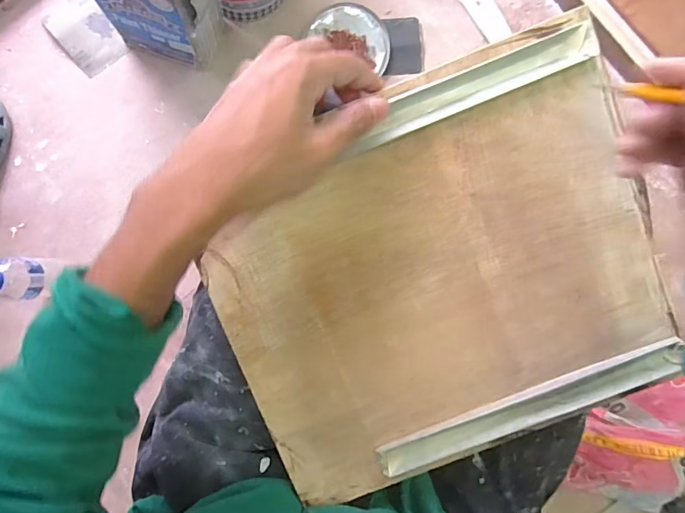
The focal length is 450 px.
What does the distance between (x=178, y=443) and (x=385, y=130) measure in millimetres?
293

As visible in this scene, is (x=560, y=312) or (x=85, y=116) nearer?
(x=560, y=312)

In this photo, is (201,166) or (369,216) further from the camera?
(369,216)

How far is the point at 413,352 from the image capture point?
0.354 m

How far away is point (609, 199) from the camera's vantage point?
0.343 metres

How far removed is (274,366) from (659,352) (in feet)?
0.944

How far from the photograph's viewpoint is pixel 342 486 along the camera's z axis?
0.365 meters

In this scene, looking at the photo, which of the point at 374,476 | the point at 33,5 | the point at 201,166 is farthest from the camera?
the point at 33,5

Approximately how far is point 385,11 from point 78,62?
0.525 metres

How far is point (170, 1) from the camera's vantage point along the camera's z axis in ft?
1.769

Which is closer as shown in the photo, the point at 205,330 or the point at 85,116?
the point at 205,330

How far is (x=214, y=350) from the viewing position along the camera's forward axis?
357 millimetres

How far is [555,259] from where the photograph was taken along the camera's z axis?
0.348m

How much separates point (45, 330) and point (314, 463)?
0.225 metres

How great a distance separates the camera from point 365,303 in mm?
342

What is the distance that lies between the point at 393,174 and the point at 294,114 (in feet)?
0.339

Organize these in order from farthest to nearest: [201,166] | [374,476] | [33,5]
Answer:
[33,5] → [374,476] → [201,166]

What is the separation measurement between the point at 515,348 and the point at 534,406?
0.050 meters

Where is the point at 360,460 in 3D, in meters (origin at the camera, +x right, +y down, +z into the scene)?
(0.012, 0.158, 0.362)

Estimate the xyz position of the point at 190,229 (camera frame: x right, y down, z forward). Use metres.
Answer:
(-0.078, -0.014, 0.227)

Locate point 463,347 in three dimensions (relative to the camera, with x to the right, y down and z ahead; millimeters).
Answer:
(89, 68, 355)

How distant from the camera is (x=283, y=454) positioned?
35.7 centimetres

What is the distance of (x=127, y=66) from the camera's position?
70.7 cm
